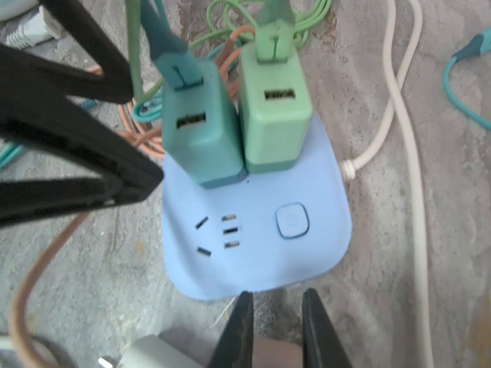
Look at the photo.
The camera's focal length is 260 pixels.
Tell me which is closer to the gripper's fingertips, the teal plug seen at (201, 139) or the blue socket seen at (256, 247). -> blue socket
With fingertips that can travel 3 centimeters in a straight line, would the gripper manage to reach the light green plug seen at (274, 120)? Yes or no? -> no
